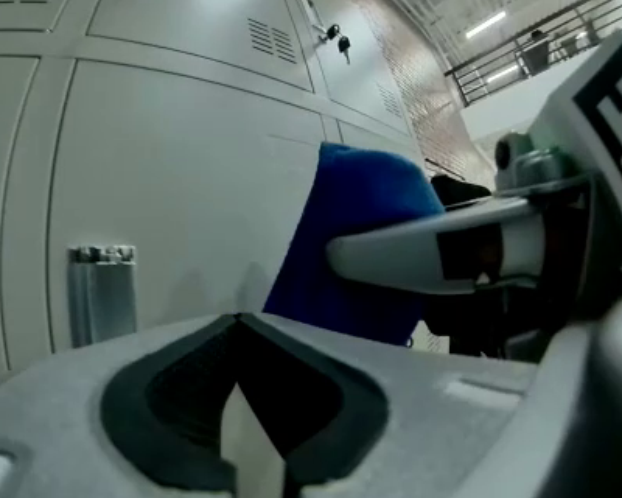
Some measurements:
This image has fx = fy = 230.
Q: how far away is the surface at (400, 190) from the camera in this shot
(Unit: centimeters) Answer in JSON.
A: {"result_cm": 12.9}
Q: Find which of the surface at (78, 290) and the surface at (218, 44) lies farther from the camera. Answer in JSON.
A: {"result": "surface at (218, 44)"}
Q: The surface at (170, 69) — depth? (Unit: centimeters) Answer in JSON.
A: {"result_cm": 13.9}
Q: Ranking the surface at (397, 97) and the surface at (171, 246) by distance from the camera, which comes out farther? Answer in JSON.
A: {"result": "surface at (397, 97)"}
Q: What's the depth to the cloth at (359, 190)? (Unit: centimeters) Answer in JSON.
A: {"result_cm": 12.4}
